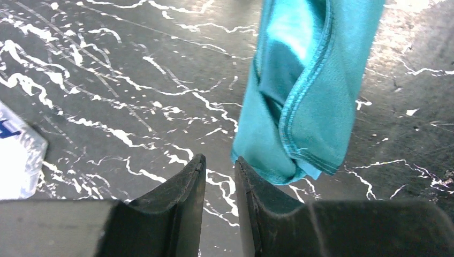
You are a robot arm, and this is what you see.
the cloth at <317, 32> distance along gripper axis: 5.3 centimetres
the cloth at <317, 32> horizontal side vs hand: Right
